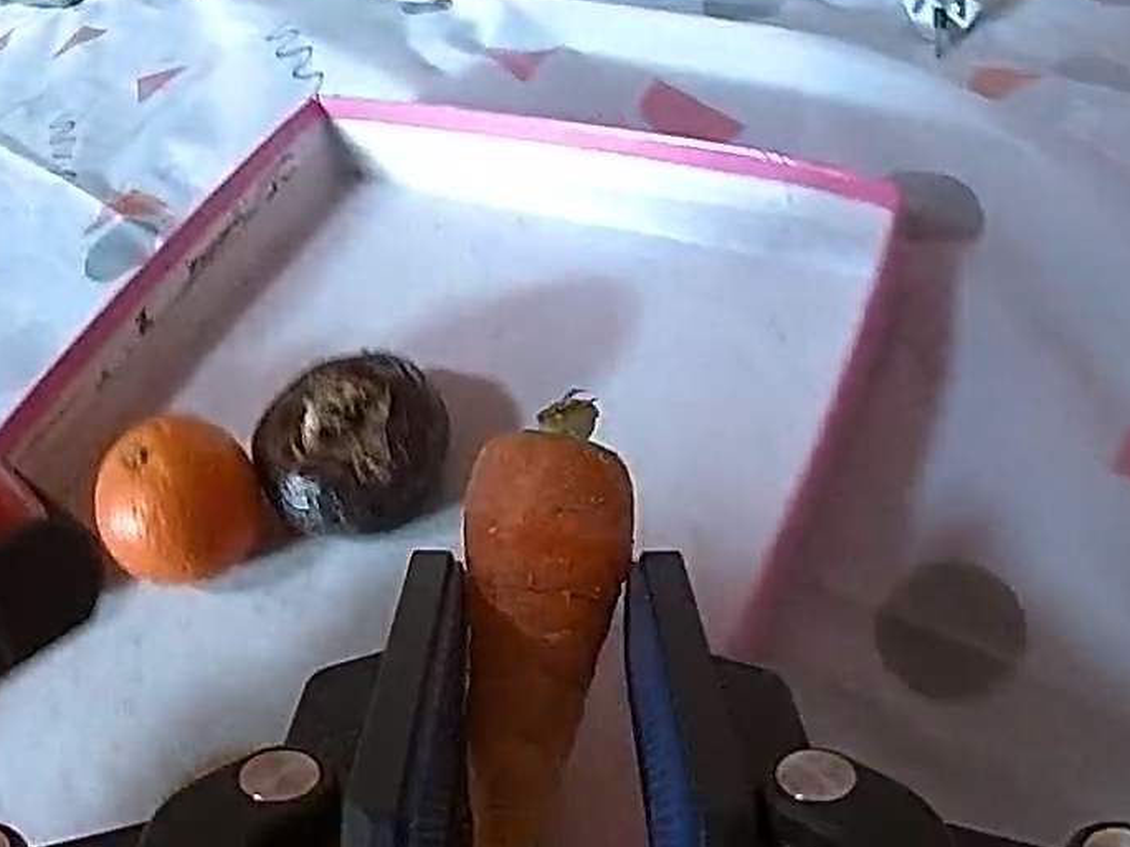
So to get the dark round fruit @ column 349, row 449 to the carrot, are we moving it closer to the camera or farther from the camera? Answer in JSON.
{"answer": "closer"}
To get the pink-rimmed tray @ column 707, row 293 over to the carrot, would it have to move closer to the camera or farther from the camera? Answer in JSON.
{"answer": "closer"}
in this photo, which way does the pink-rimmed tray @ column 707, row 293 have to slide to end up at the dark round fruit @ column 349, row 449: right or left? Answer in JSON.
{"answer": "left"}
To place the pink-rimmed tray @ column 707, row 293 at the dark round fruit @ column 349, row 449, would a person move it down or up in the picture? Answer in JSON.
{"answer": "down"}
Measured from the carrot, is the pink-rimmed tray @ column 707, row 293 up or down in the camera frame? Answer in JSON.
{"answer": "up"}
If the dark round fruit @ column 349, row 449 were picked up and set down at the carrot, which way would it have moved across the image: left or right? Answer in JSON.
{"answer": "right"}
